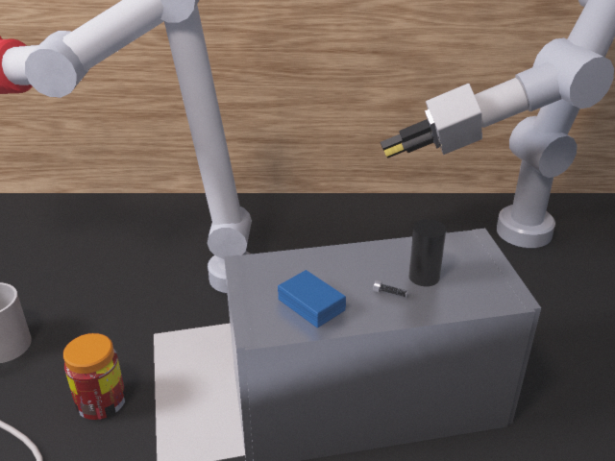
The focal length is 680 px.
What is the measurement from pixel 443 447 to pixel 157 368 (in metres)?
0.39

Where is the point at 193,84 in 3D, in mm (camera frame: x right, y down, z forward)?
(-145, -187, 872)

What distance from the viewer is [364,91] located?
1.23 meters

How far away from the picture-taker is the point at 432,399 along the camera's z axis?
2.548 ft

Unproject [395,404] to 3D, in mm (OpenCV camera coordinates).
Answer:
(100, 198, 770)

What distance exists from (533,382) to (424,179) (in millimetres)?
537

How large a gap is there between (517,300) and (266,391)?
0.29m

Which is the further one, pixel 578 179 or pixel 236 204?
pixel 578 179

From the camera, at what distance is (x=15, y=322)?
3.017 feet

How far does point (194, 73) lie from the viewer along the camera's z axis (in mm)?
865

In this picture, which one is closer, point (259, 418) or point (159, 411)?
point (259, 418)

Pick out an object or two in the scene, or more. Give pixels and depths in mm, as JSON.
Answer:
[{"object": "block", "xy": [311, 298], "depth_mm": 714}, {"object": "bolt", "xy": [389, 289], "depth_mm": 746}, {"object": "cylinder", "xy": [427, 252], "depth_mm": 736}]

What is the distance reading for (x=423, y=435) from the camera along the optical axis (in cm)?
81.1

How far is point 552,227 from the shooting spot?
1.14 m

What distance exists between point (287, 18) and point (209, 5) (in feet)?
0.43

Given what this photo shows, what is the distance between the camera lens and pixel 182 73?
34.16 inches

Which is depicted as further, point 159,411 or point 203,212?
point 203,212

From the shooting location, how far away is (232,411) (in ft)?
2.81
